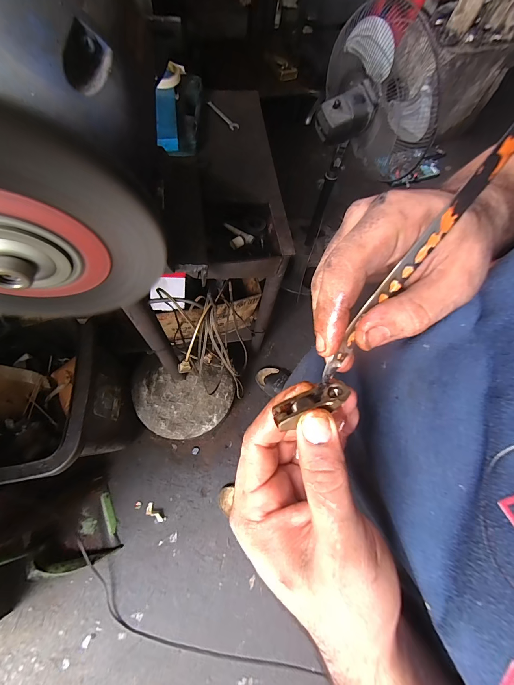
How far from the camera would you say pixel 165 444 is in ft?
4.10

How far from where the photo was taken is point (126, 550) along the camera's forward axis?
1.17 m

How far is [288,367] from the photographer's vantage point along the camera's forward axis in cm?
142.7

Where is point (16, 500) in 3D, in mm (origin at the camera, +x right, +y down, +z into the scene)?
(-731, 462, 916)

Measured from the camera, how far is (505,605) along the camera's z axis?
0.15 m

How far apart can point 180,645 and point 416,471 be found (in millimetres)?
1366

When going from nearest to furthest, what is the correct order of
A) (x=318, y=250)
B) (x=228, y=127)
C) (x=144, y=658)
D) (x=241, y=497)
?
1. (x=241, y=497)
2. (x=228, y=127)
3. (x=144, y=658)
4. (x=318, y=250)

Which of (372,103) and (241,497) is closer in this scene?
(241,497)

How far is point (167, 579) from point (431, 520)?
1.29 metres

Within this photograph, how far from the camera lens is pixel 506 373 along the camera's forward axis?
18.2 cm

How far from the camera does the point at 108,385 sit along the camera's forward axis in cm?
95.1

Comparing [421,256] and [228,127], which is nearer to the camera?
[421,256]

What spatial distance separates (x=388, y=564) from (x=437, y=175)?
98.58 inches

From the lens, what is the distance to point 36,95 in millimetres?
125

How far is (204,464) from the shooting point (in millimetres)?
1265

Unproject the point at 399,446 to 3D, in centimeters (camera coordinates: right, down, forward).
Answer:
(9.9, 6.9, 22.1)

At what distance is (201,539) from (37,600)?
59.6 centimetres

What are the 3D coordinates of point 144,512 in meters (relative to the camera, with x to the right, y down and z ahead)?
(-0.438, 0.634, 1.194)

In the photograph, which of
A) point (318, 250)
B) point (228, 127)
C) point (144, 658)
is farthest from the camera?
point (318, 250)

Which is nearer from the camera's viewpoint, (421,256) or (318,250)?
(421,256)

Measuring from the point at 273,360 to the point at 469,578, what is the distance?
1.26m

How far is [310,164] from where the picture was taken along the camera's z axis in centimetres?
193.0

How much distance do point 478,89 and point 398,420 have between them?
2.59m
